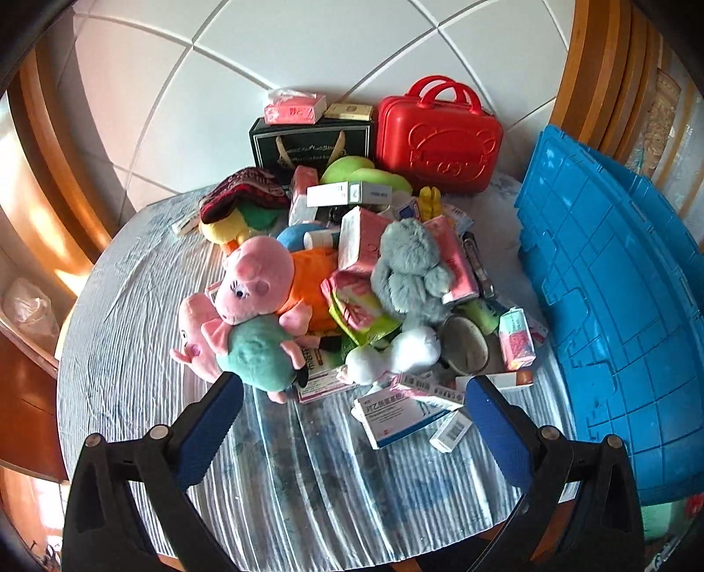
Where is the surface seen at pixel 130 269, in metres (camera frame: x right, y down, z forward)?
(-0.550, -0.072, 0.506)

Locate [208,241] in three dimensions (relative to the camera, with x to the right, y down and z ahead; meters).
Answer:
(-0.326, -0.130, 0.546)

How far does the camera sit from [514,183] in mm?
715

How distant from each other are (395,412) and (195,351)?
0.280m

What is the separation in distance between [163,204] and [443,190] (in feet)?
2.634

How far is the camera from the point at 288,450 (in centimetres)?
32.2

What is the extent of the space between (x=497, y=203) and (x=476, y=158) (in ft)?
0.550

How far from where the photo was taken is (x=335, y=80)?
0.515 meters

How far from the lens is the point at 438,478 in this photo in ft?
0.988

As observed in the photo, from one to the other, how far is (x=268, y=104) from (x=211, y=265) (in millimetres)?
372

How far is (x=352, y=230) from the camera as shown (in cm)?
36.5

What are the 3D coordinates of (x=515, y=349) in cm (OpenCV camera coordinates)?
(23.7, 7.4, 33.4)

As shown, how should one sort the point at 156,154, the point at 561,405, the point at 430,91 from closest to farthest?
the point at 561,405
the point at 430,91
the point at 156,154

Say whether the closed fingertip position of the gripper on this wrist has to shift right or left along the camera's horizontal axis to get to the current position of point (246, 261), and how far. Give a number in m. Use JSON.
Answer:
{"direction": "left", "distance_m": 0.122}

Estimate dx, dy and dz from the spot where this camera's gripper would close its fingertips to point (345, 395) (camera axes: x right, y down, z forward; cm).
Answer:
(-0.9, 10.5, 24.2)

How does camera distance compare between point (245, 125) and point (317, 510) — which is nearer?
point (317, 510)

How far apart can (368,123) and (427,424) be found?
586 mm

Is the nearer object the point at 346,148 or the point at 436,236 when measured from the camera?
the point at 436,236

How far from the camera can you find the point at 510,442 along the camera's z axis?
0.070 meters

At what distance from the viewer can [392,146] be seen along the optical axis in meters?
0.508

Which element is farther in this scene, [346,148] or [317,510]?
[346,148]

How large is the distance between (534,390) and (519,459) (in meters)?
0.409

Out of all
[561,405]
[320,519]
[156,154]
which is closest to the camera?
[320,519]

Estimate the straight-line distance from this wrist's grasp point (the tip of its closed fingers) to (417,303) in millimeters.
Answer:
220

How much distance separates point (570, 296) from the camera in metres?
0.310

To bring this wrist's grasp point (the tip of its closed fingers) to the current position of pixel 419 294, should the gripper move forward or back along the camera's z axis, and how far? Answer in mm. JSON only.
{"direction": "forward", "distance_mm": 198}

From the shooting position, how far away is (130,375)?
36.6 cm
